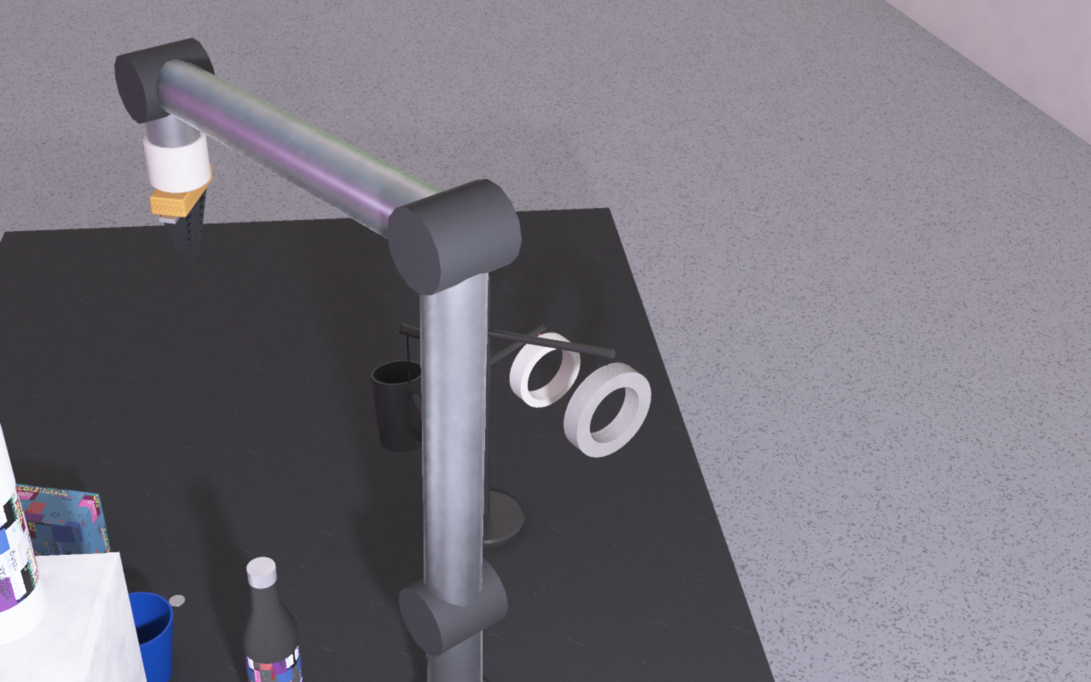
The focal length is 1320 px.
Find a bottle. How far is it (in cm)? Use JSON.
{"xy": [269, 629], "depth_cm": 142.4}
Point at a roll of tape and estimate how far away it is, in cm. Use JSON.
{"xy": [555, 385], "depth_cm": 174.9}
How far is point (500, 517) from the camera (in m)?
1.80
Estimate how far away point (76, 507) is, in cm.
167.0
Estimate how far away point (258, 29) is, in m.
5.24
